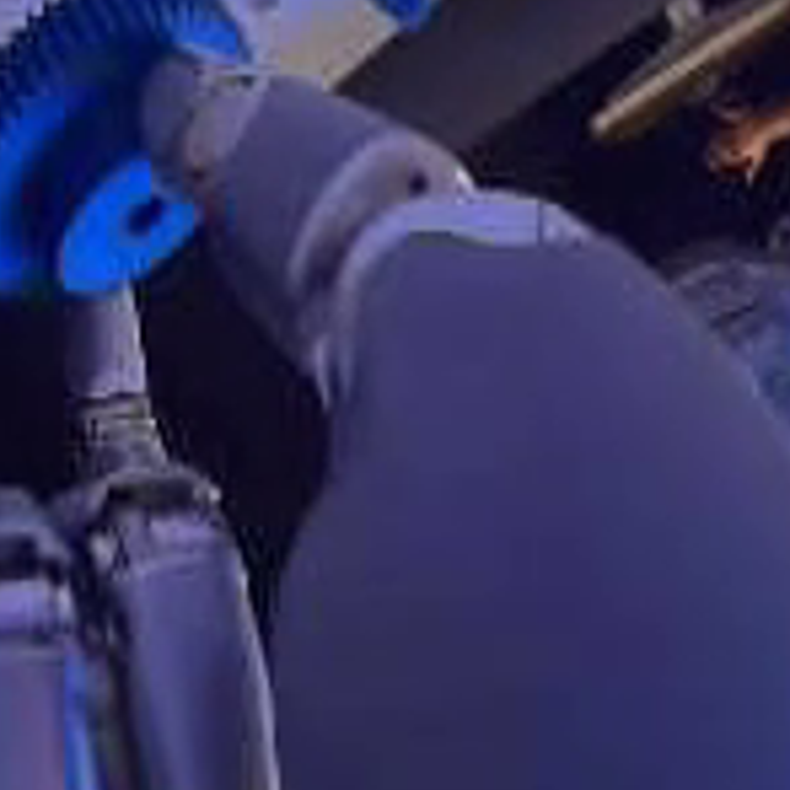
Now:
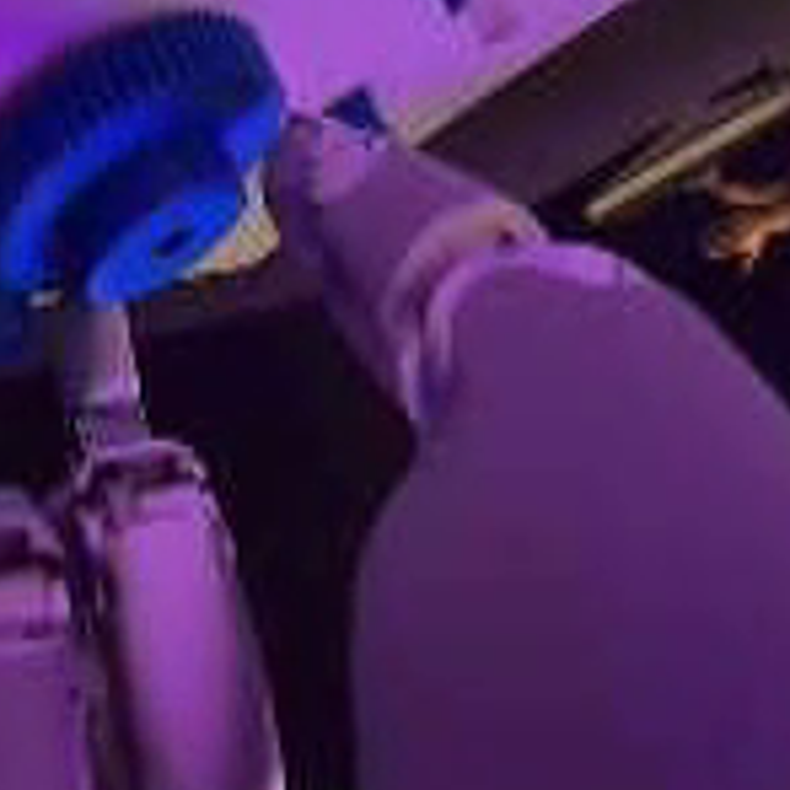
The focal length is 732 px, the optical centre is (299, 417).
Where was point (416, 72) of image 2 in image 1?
out of view
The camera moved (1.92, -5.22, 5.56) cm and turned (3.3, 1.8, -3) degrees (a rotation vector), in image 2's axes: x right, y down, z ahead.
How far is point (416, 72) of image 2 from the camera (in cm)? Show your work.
In image 1: out of view, so can't triangulate
Depth by eye ≈ 19.5 cm
